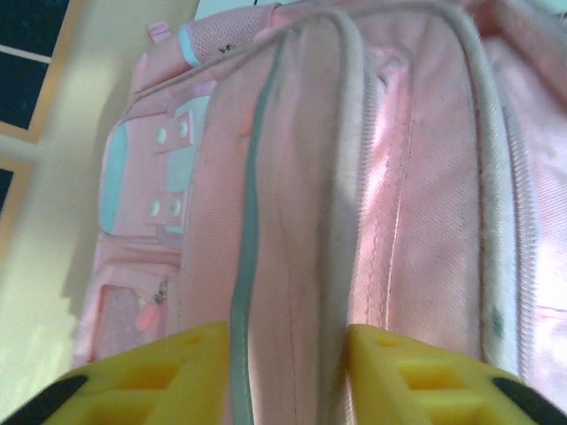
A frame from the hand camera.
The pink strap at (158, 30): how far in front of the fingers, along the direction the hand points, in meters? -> Around 0.398 m.
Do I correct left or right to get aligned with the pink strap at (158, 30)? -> Left.
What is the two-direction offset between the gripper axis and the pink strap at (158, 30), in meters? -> Left: 0.151 m and up: 0.085 m.
